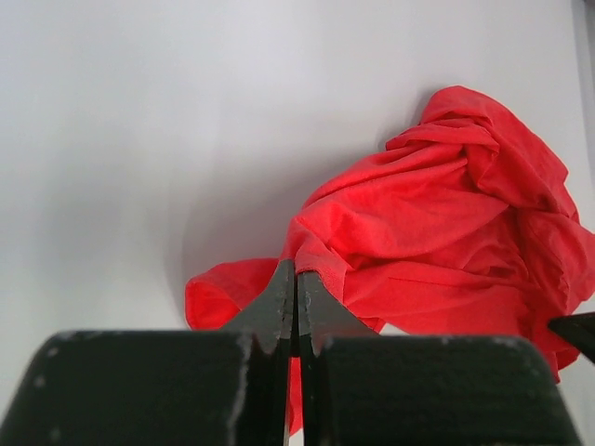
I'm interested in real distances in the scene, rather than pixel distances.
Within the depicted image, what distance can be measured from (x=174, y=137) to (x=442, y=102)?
273mm

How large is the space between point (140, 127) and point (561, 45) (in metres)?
0.625

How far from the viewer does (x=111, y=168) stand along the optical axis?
247 millimetres

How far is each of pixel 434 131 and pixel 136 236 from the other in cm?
27.9

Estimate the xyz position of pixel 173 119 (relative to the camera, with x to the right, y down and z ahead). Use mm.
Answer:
(-95, -80, 270)

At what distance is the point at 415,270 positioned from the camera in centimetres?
32.5

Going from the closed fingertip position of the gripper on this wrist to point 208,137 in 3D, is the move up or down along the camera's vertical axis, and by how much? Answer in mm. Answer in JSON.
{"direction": "up", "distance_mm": 86}

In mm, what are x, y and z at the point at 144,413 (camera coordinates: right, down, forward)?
(-13, 16, 30)

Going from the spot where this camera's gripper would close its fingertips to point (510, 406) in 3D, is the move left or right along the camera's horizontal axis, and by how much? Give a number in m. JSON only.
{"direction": "right", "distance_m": 0.020}

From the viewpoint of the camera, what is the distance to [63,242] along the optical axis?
23.0cm

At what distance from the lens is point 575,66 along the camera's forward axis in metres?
0.560

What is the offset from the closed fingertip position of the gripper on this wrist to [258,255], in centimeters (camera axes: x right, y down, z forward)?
(-3.1, 0.6, 13.7)

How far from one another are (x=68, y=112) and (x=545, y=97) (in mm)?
579

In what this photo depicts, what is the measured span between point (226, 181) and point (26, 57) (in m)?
0.150

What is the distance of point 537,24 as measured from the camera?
20.63 inches

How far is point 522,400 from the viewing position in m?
0.031

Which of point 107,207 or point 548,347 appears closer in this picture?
point 107,207

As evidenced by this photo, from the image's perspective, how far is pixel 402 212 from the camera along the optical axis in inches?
12.86

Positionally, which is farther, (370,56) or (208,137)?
(370,56)

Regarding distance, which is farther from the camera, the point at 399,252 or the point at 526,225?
the point at 526,225

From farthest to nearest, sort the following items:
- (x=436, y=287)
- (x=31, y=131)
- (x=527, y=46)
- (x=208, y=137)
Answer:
(x=527, y=46)
(x=436, y=287)
(x=208, y=137)
(x=31, y=131)

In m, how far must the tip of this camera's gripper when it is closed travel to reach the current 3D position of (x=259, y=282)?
0.099

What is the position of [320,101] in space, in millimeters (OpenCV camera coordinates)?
(18, -114, 332)

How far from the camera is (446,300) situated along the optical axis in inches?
13.52

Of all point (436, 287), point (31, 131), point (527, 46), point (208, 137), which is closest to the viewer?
point (31, 131)

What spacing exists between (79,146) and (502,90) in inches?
18.93

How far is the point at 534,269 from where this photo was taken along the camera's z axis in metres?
0.397
